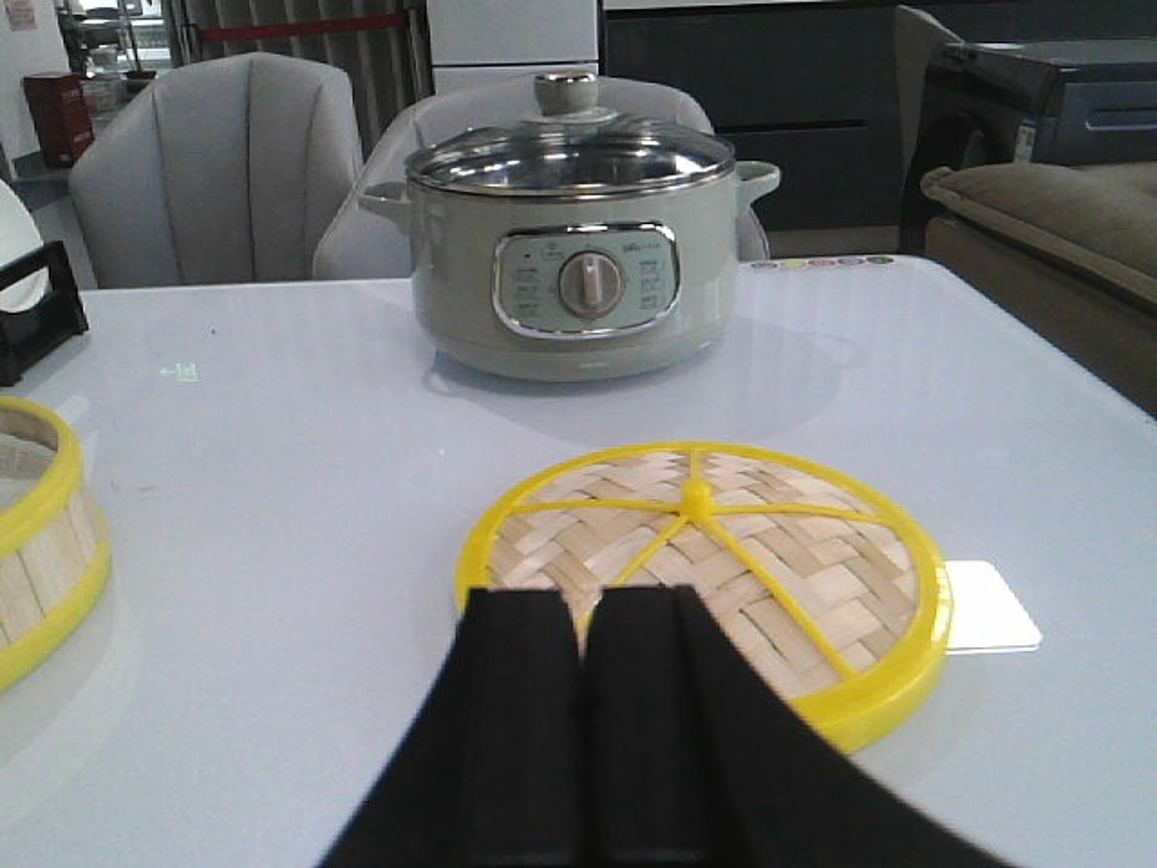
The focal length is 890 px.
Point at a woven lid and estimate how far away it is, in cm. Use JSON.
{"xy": [821, 579], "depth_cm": 37.0}
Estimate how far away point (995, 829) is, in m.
0.30
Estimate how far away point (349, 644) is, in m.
0.39
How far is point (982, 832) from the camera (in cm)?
29.7
